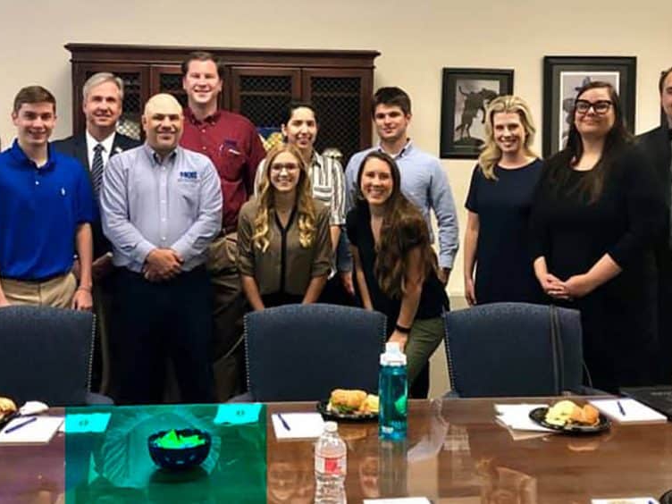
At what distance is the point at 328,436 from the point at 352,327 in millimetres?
1066

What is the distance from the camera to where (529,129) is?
354 cm

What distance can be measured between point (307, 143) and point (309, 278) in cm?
68

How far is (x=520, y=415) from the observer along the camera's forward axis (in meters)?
2.08

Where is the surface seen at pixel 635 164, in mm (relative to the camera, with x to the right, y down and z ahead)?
(1027, -298, 2948)

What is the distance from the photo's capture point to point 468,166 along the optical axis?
5.36 m

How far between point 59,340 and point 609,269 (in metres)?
1.84

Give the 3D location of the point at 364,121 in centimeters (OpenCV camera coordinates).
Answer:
(16, -73, 480)

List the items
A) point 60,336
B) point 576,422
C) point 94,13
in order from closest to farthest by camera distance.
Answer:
point 576,422 → point 60,336 → point 94,13

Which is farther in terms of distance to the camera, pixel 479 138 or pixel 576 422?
pixel 479 138

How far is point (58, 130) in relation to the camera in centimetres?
498

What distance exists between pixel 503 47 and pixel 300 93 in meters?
1.43

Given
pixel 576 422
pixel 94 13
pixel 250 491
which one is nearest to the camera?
pixel 250 491

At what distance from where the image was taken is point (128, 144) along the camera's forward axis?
12.0 ft

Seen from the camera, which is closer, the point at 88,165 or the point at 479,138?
the point at 88,165

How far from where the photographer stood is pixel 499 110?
11.7 ft

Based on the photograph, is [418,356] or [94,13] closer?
[418,356]

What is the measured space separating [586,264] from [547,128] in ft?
8.32

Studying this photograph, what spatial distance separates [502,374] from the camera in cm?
261

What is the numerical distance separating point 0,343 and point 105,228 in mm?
871

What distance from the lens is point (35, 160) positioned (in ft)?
10.2

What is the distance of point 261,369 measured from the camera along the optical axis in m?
2.55

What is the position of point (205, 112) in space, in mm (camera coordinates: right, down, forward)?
(-577, -621, 3789)
